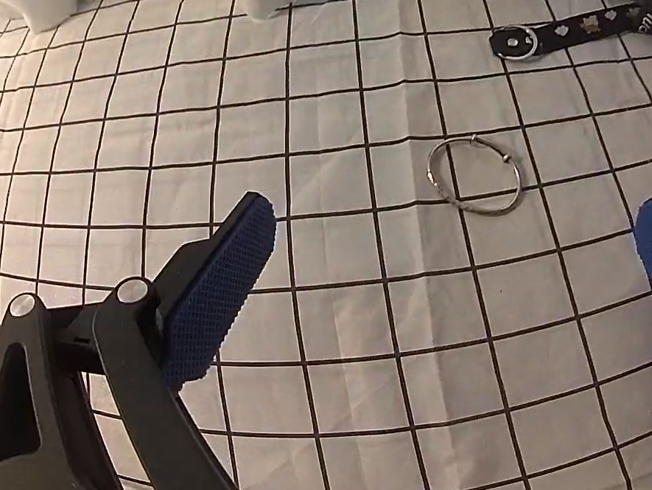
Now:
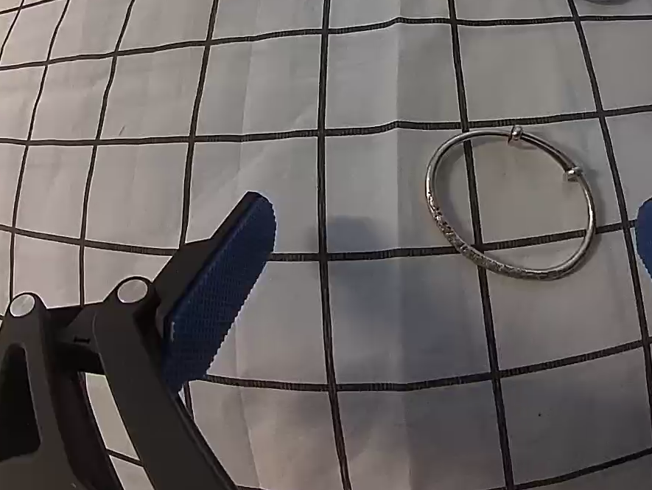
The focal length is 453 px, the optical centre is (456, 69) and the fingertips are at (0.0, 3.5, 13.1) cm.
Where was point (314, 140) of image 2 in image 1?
[363, 150]
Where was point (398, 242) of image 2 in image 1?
[415, 198]
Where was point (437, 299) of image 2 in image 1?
[439, 227]
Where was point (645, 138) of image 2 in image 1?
[551, 138]
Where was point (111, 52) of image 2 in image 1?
[214, 106]
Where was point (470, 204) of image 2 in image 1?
[452, 177]
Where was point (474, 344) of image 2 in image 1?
[460, 250]
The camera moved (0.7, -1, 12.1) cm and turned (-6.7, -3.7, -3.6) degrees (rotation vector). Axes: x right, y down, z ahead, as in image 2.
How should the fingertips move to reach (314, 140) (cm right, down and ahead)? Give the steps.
Same point in image 1: (363, 150)
Lens distortion: small
With the camera's turn undone = (363, 150) rotated by (6.7, 3.7, 3.6) degrees = (391, 91)
Parallax in x = 391 - 314 = 77 px
Pixels from centre = 391 - 456 = -65 px
Depth = (focal length * move right - pixels from centre * move ahead) / parallax = (453 * 0.7 - (-65) * 12.1) / 77 = (317.1 - (-786.5)) / 77 = 1103.6 / 77 = 14.3 cm
Right of the camera ~ -4.7 cm
Down from the camera ~ 2.3 cm
From the fingertips = (right, down, depth) - fingertips = (-4.7, 2.3, 14.3) - (0.0, 3.5, 13.1) = (-4.7, -1.2, 1.2) cm
If I closed now, would that point be between the fingertips? no
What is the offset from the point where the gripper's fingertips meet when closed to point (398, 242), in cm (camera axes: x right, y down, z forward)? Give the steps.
Same point in image 1: (415, 198)
Lens distortion: small
With the camera's turn undone = (415, 198) rotated by (6.7, 3.7, 3.6) degrees = (439, 140)
Parallax in y = 140 - 242 = -102 px
Pixels from centre = 140 - 69 = 71 px
Depth = (focal length * move down - pixels from centre * move ahead) / parallax = (453 * (-1) - 71 * 12.1) / (-102) = (-453 - 859.1) / (-102) = -1312.1 / (-102) = 12.9 cm
Right of the camera ~ -1.7 cm
Down from the camera ~ 5.2 cm
From the fingertips = (right, down, depth) - fingertips = (-1.7, 5.2, 12.9) - (0.0, 3.5, 13.1) = (-1.7, 1.7, -0.2) cm
If I closed now, would that point be between the fingertips? maybe
